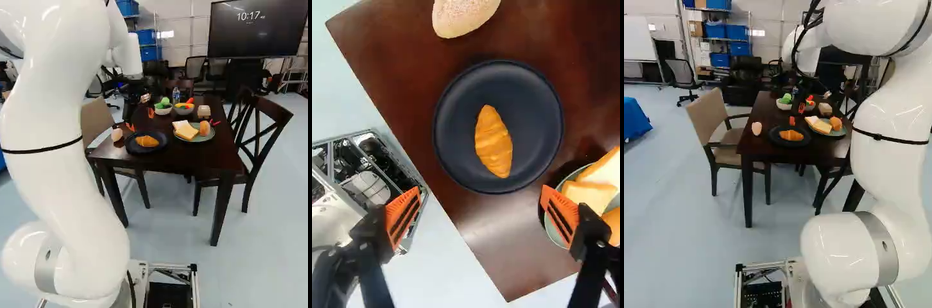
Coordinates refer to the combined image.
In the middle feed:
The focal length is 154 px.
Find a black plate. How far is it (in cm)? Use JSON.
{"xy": [532, 128], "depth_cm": 30.9}
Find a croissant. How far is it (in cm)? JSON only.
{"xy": [493, 143], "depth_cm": 26.7}
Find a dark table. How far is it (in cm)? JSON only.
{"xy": [493, 257], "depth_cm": 41.0}
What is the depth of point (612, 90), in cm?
30.7
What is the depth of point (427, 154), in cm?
30.7
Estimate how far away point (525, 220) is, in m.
0.383
